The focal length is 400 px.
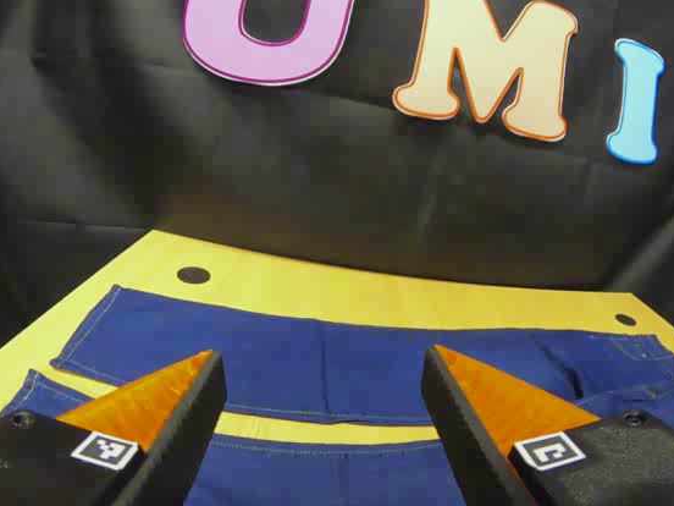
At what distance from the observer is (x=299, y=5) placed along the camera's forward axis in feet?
1.490

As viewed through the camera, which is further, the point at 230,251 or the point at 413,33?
the point at 230,251

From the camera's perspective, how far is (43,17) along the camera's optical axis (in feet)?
1.302

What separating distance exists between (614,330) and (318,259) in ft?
1.855

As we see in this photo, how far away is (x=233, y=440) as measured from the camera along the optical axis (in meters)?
0.300

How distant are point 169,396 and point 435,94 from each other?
567 mm

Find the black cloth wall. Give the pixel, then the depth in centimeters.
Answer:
(343, 171), 59.4 centimeters

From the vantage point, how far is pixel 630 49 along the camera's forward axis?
1.583 ft

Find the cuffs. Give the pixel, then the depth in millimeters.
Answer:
[78, 351], 342 millimeters

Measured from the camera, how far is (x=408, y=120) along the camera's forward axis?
55.5 centimetres

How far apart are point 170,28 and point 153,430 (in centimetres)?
60.2

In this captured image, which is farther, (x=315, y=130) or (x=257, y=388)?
(x=315, y=130)

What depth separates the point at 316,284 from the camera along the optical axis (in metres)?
0.601

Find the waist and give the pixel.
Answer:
[670,394]

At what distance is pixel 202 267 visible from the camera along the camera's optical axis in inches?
22.74

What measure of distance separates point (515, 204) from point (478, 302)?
20.3 centimetres

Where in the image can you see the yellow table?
(343,282)

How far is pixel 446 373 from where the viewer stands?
0.125 metres

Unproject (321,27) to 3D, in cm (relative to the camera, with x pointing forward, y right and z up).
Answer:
(47.1, -2.1, 36.3)

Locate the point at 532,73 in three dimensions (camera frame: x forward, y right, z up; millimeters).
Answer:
(517, 327, 318)

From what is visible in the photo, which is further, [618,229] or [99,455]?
[618,229]
